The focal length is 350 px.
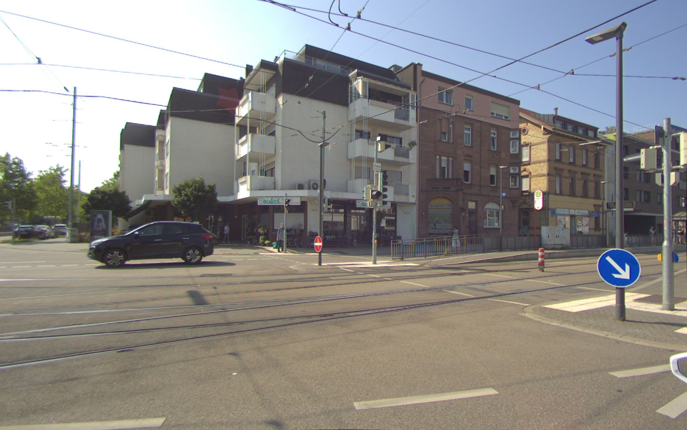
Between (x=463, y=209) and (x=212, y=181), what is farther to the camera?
(x=463, y=209)

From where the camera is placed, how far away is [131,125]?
39682mm

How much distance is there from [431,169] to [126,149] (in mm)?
33304

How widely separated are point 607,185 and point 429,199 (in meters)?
33.8

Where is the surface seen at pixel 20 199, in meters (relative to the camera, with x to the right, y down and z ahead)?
(-27.91, -1.49, 30.19)

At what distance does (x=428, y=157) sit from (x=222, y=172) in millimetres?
18351

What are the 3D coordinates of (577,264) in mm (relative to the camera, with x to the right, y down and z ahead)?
(3998, 780, 6089)

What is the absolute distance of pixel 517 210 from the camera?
43.4 metres

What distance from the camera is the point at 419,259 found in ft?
51.2

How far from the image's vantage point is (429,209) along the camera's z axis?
101ft

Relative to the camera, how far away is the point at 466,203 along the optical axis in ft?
110

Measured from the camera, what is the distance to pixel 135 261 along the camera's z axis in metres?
14.5

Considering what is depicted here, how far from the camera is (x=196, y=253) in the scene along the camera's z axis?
14254 millimetres

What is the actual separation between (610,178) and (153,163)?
5971 centimetres

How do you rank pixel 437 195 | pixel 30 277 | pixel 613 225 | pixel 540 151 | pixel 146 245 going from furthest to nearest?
pixel 613 225, pixel 540 151, pixel 437 195, pixel 146 245, pixel 30 277

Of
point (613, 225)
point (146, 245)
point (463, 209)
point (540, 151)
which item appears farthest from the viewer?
point (613, 225)

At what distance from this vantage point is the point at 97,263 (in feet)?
44.3

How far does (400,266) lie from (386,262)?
118 cm

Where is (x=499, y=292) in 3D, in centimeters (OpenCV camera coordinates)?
(361, 169, 830)

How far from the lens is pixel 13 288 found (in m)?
8.11

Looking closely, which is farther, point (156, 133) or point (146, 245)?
point (156, 133)

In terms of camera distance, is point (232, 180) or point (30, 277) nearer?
point (30, 277)

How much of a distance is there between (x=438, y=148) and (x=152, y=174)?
32.1m
